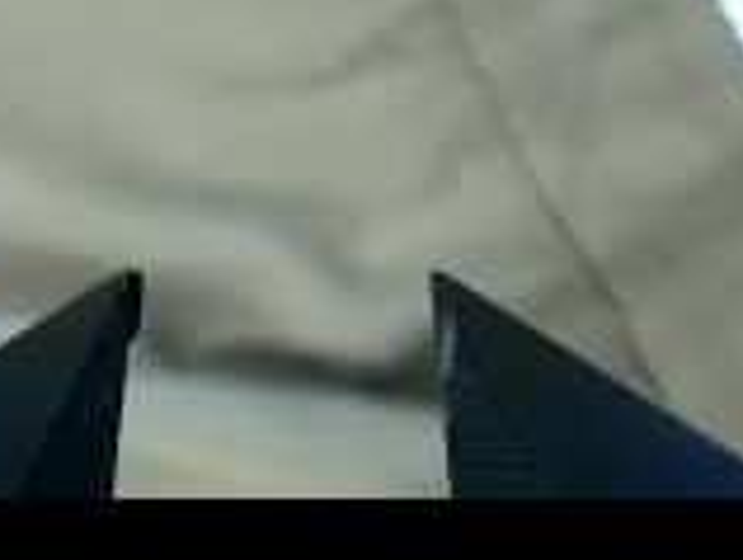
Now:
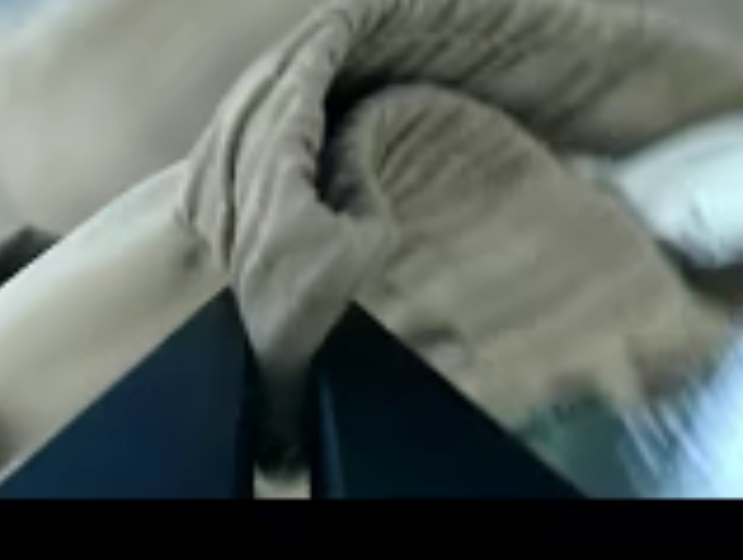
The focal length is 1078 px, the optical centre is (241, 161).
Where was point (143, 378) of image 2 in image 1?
on the gripper
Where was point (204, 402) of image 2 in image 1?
on the gripper
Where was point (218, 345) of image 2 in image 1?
on the gripper
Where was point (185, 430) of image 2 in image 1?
on the gripper
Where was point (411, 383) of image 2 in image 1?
on the gripper
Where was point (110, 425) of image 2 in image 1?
on the gripper
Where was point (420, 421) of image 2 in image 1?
on the gripper
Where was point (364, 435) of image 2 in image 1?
on the gripper
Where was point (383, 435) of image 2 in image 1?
on the gripper
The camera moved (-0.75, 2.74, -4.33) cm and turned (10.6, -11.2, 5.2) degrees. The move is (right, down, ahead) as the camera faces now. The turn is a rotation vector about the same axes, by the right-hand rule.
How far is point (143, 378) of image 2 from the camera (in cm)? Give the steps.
Same point in image 1: it moves with the camera, so can't triangulate
Estimated depth ≈ 12.5 cm
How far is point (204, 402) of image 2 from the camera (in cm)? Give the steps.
Same point in image 1: it moves with the camera, so can't triangulate
Estimated depth ≈ 12.0 cm
